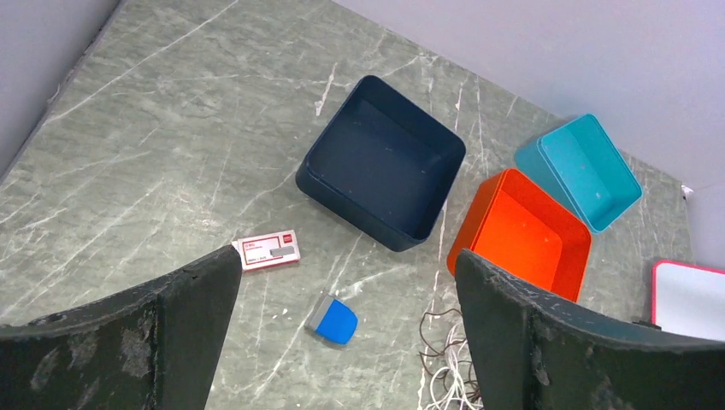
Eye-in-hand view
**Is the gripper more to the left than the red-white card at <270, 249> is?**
No.

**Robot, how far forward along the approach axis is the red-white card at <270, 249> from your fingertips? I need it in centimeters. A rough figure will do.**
15

